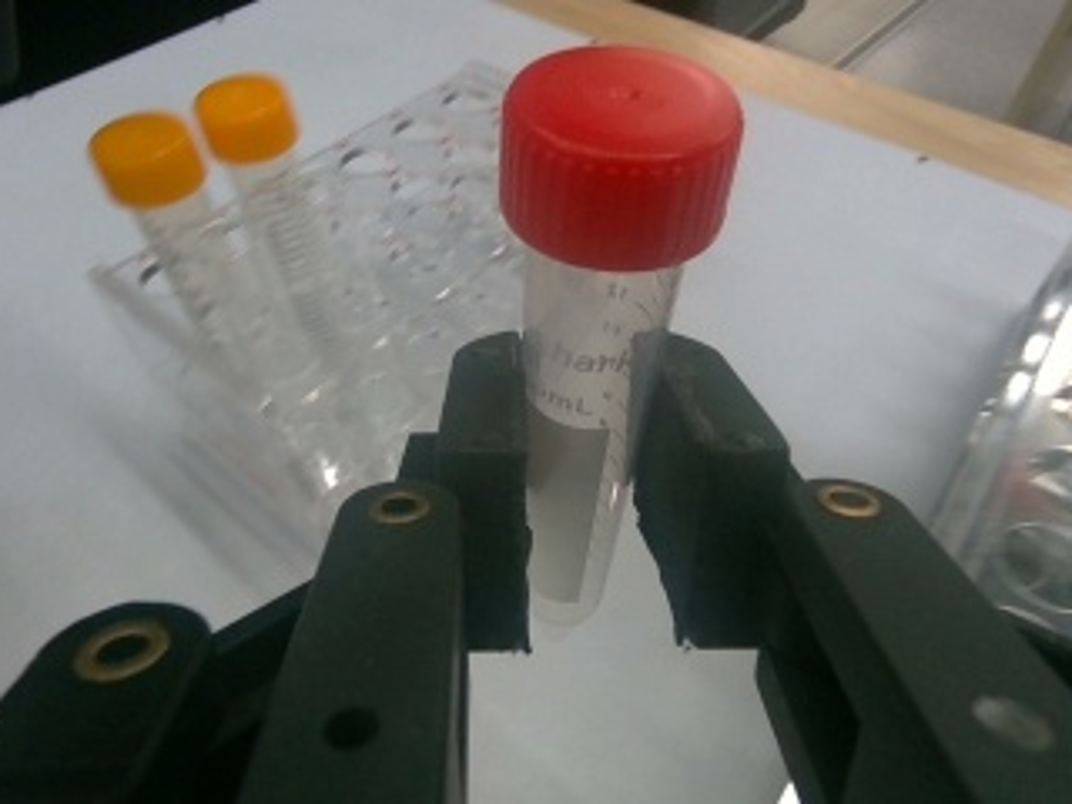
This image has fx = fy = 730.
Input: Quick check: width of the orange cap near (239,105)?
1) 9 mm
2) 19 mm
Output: 2
